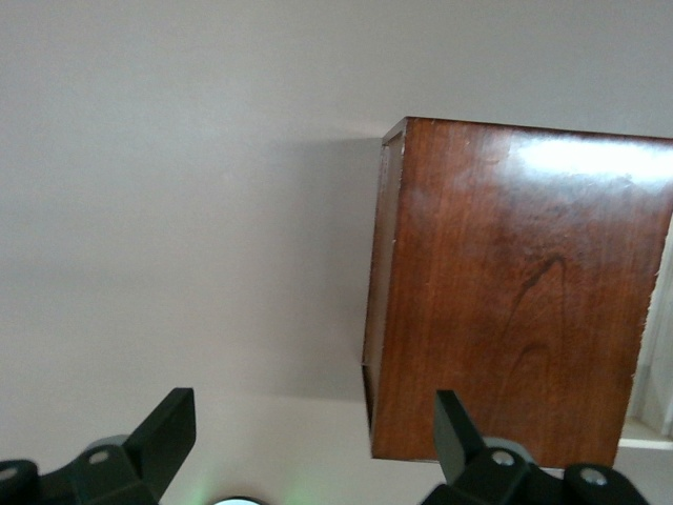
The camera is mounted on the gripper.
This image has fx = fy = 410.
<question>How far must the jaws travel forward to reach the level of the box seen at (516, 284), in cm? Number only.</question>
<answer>22.8</answer>
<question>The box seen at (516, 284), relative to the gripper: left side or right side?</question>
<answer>right</answer>
